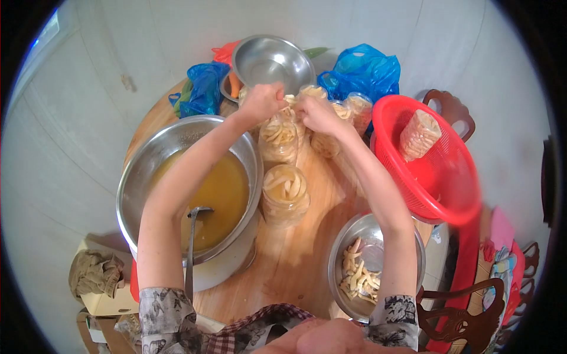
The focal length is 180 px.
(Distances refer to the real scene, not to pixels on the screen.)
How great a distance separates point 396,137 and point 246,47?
2.072 feet

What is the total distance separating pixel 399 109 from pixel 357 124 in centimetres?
17.5

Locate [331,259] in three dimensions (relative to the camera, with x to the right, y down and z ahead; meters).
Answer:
(0.111, 0.162, 0.339)

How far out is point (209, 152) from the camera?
0.289 metres

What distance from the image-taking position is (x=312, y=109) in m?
0.339

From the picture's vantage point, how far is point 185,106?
0.526 metres

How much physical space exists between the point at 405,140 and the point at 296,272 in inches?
20.13

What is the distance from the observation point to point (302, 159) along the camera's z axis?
1.821ft

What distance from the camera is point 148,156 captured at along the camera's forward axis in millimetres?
416

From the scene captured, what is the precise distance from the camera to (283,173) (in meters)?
0.346

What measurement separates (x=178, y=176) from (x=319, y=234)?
1.159 feet

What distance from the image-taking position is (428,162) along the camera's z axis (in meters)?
0.484

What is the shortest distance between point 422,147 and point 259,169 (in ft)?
1.629

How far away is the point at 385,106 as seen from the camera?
1.381ft

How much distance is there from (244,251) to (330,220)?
0.234 metres

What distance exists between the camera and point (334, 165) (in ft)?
1.788

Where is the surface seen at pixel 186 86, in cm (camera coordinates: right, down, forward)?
(-44.0, -45.5, 71.4)

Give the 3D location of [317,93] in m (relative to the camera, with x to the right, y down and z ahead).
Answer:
(0.118, -0.259, 0.483)
